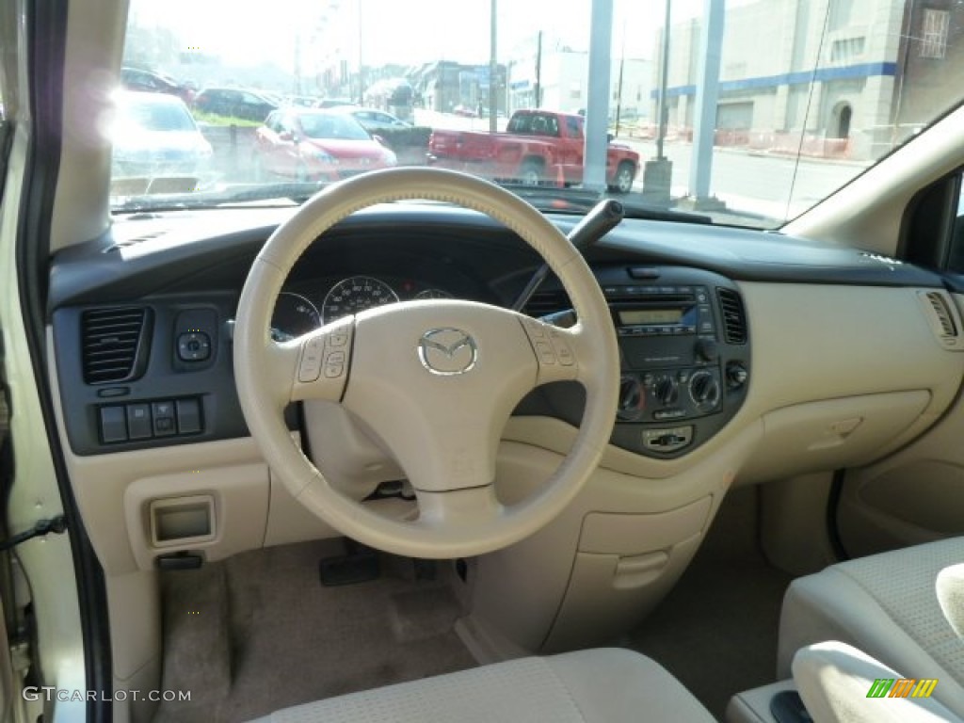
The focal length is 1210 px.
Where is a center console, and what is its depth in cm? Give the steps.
Position in the image: (671, 358)
Opposite edges: (659, 456), (681, 267)
Size in pixels = √((681 − 659)² + (456 − 267)²) = 190 px
Physical size ≈ 24.7 cm
Distance = focal length × physical size ÷ size in pixels = 1210 × 24.7 ÷ 190 = 157.3 cm
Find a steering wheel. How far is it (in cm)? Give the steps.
Position in the image: (425, 376)
Opposite edges: (249, 278), (593, 469)
Size in pixels = √((593 − 249)² + (469 − 278)²) = 393 px
Physical size ≈ 39.4 cm
Distance = focal length × physical size ÷ size in pixels = 1210 × 39.4 ÷ 393 = 121.3 cm
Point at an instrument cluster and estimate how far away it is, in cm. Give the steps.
Position in the image: (340, 301)
Opposite edges: (271, 318), (450, 293)
Size in pixels = √((450 − 271)² + (318 − 293)²) = 181 px
Physical size ≈ 22.0 cm
Distance = focal length × physical size ÷ size in pixels = 1210 × 22.0 ÷ 181 = 147.1 cm
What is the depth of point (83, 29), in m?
1.339
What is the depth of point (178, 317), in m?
1.417
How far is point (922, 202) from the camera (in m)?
1.893
